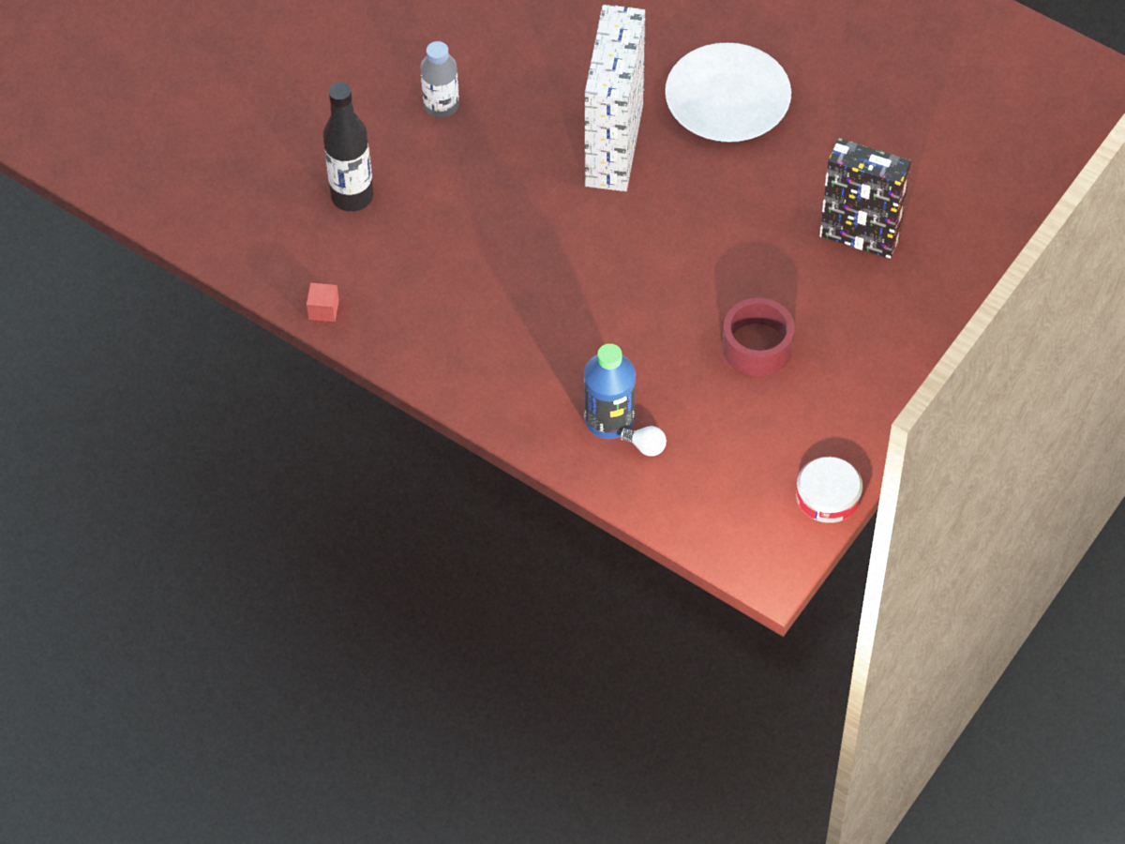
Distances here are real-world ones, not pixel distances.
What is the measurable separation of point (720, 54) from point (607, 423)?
2.166 feet

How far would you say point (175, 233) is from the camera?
408.9 centimetres

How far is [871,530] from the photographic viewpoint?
475.7 cm

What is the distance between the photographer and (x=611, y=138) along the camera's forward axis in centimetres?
402.2

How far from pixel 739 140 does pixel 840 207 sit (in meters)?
0.213

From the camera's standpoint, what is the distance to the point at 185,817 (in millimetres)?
4500

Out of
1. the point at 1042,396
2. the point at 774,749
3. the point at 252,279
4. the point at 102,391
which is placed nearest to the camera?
the point at 1042,396

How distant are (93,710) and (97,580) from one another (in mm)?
234

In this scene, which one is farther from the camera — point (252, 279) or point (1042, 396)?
point (252, 279)

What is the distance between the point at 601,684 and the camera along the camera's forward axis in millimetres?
4614

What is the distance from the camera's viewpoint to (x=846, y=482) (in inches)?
150.44

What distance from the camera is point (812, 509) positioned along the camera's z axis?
12.502 ft

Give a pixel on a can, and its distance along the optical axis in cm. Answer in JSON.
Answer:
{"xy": [829, 489], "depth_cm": 381.5}

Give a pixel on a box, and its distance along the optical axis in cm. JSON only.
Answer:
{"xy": [614, 97], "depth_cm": 394.6}

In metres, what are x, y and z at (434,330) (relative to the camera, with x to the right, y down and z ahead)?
(-0.174, -0.124, 3.997)

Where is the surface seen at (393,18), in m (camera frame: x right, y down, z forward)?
(-0.247, -0.589, 4.292)

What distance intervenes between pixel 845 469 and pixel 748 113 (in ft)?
2.038

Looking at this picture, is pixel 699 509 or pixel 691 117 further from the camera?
pixel 691 117

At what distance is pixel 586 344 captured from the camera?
3983 mm
